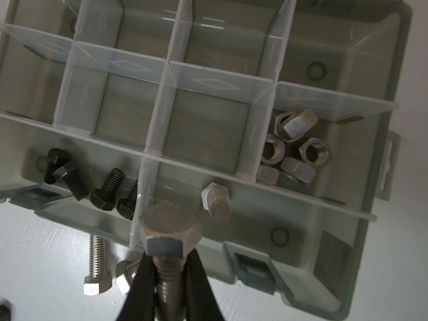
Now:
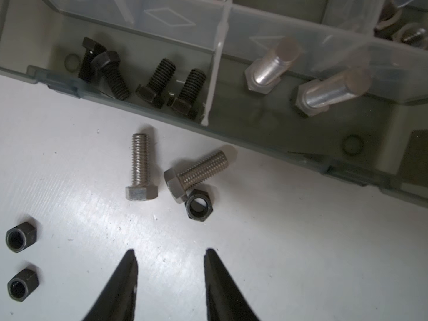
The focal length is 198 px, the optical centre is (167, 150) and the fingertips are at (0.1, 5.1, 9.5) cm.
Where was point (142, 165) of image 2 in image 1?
[98, 259]
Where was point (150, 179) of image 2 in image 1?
[106, 269]
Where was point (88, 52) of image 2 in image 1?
[52, 162]
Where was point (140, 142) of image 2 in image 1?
[96, 239]
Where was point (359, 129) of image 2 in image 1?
[284, 223]
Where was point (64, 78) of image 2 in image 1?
[24, 201]
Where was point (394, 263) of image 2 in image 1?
out of view
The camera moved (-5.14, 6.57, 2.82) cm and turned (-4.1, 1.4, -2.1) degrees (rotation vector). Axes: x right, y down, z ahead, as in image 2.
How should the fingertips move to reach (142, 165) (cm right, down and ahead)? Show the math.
Match in image 1: (98, 259)
Lens distortion: small, but non-square pixels can throw off triangulation
Depth ~ 15.5 cm
Right of the camera = (x - centre x) * depth / focal length = (142 - 167) * 15.5 / 198 = -2.0 cm
Down from the camera = (y - centre y) * depth / focal length = (165 - 150) * 15.5 / 198 = 1.2 cm
Offset = (right, down, depth) - fingertips = (-2.0, 1.2, 15.5) - (0.1, 5.1, 9.5) = (-2.1, -3.9, 6.0) cm
Between the fingers? no
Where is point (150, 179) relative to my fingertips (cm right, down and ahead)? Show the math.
Match in image 1: (106, 269)
Lens distortion: small, but non-square pixels can throw off triangulation
Depth ~ 16.0 cm
Right of the camera = (x - centre x) * depth / focal length = (150 - 167) * 16.0 / 198 = -1.4 cm
Down from the camera = (y - centre y) * depth / focal length = (179 - 150) * 16.0 / 198 = 2.3 cm
Offset = (right, down, depth) - fingertips = (-1.4, 2.3, 16.0) - (0.1, 5.1, 9.5) = (-1.5, -2.8, 6.5) cm
Between the fingers? no
